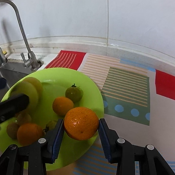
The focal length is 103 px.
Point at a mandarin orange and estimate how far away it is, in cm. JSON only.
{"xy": [81, 123], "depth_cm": 10.1}
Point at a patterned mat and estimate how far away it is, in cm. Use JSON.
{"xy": [128, 89], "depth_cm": 20.5}
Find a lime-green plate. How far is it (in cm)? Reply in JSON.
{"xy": [93, 85], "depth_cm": 19.1}
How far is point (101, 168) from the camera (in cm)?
11.4
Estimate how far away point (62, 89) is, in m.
0.213
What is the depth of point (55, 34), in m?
0.305
